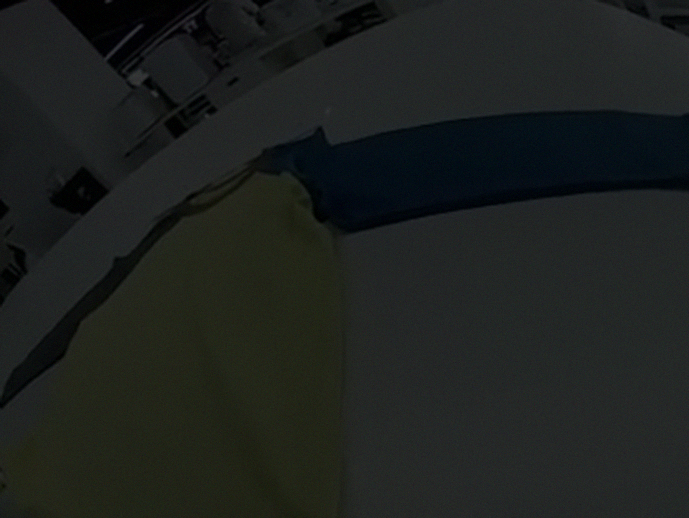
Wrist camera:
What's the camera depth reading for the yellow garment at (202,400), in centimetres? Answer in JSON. {"value_cm": 22.0}
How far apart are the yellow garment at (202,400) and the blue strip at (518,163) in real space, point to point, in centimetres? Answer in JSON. {"value_cm": 24.1}
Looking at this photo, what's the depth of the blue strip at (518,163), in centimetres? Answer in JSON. {"value_cm": 24.3}
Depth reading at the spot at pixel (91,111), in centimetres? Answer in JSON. {"value_cm": 261.2}
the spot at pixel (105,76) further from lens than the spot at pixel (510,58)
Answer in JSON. {"value": true}
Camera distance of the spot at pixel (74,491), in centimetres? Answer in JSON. {"value_cm": 22.1}
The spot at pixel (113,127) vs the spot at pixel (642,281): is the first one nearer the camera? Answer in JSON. {"value": false}
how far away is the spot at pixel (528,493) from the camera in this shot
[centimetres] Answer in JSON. {"value_cm": 11.0}
